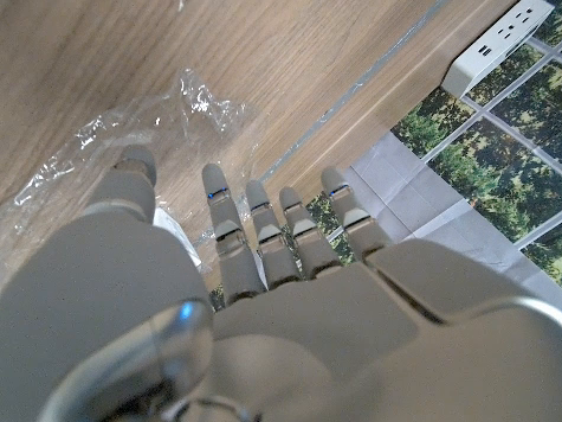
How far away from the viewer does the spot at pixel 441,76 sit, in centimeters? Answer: 53.1 centimeters
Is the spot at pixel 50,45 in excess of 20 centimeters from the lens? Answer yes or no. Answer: No
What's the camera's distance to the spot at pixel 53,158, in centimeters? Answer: 14.4 centimeters
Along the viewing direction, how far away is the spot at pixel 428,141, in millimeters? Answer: 561 millimeters
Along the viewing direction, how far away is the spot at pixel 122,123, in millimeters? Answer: 159 millimeters
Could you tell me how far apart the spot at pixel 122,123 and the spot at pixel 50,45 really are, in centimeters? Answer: 5.4 centimeters
